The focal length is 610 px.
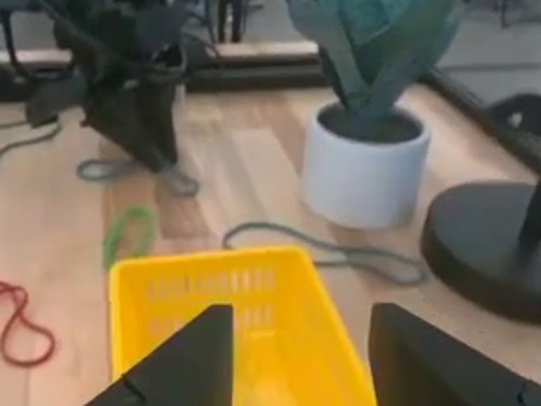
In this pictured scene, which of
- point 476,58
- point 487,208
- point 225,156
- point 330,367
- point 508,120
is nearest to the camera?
point 330,367

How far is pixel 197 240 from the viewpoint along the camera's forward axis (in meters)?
0.46

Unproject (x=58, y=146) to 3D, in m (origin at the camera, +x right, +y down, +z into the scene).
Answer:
(-0.205, -0.054, 0.582)

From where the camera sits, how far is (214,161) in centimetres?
57.4

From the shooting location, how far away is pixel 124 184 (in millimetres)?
530

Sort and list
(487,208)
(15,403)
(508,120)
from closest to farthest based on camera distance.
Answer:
(15,403)
(487,208)
(508,120)

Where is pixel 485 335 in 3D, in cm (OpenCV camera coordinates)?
(13.8, 8.6, 39.4)

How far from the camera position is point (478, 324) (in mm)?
402

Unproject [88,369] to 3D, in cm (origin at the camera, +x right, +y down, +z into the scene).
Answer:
(-10.6, 9.7, 34.7)

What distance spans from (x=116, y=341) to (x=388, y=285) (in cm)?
21.1

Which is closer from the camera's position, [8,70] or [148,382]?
[148,382]

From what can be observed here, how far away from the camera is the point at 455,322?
403mm

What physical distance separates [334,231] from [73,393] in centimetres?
23.7

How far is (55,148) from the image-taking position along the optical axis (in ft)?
1.90

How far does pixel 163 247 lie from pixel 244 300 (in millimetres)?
122

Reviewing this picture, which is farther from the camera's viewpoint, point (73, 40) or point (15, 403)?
point (73, 40)

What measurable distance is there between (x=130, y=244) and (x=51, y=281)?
0.217 ft

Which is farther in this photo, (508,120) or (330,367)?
(508,120)

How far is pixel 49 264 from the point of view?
42.8 centimetres

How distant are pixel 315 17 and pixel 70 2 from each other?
0.640ft

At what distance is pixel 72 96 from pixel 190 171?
0.12 m

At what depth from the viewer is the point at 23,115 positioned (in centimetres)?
64.2

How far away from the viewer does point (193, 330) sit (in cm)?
9.2
